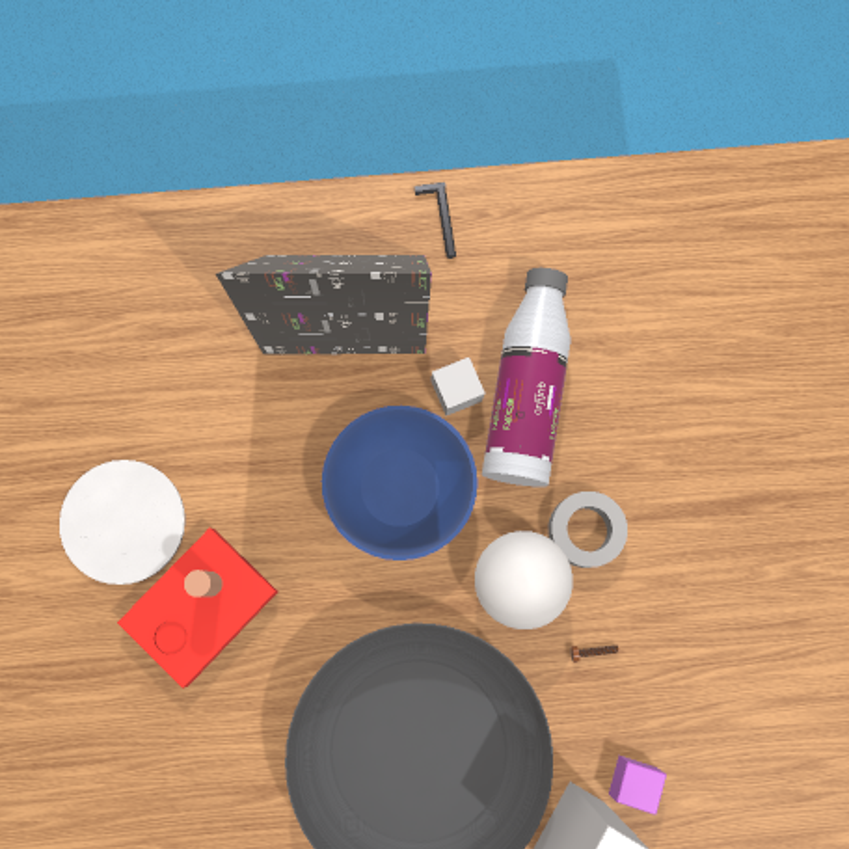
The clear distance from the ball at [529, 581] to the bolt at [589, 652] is 0.031 meters.
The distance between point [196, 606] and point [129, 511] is 0.087 meters.
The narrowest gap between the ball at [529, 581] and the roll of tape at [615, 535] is 0.004 meters.
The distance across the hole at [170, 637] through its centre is 0.023 meters.
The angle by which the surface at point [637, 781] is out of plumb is 90 deg.
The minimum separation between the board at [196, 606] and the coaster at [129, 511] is 0.007 meters.
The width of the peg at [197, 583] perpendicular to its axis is 0.017 meters.
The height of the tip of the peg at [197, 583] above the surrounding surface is 0.041 meters.
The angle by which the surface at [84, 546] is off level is 0 deg.
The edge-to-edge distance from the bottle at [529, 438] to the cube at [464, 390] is 0.007 meters.
